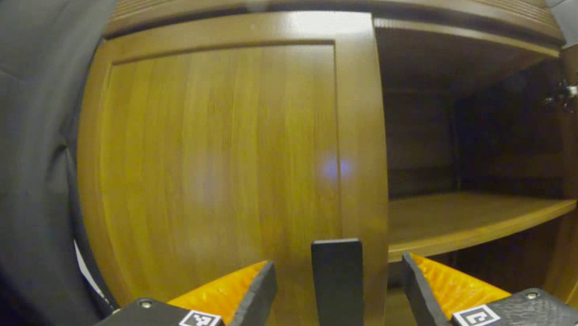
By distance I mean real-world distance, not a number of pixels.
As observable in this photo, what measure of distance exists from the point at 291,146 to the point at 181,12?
184 millimetres

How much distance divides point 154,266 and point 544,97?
0.531 m

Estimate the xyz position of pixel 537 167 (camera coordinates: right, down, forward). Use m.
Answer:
(0.370, 0.024, 0.247)

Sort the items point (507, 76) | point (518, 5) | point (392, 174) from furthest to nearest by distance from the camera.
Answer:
1. point (392, 174)
2. point (507, 76)
3. point (518, 5)

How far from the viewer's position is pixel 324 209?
0.179m

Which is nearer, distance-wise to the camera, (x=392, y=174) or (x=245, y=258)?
(x=245, y=258)

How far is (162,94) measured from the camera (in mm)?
187

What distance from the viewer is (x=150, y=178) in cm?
18.7

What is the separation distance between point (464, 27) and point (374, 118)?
0.537 ft

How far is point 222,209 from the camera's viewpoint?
0.184 metres

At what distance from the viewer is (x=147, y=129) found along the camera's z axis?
187 mm

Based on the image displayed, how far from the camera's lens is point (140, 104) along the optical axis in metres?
0.187

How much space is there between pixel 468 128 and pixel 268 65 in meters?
0.498

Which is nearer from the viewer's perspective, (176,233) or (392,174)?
(176,233)

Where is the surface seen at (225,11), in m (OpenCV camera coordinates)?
(-0.066, -0.153, 0.190)

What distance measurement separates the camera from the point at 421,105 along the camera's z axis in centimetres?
51.5

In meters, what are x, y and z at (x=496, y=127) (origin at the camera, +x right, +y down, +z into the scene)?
(0.384, -0.066, 0.352)

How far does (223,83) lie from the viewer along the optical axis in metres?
0.184

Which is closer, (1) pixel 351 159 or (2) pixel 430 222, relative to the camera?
(1) pixel 351 159

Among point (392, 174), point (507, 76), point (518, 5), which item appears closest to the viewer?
point (518, 5)

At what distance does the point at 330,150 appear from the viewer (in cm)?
17.9

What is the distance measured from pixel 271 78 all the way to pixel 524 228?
12.41 inches
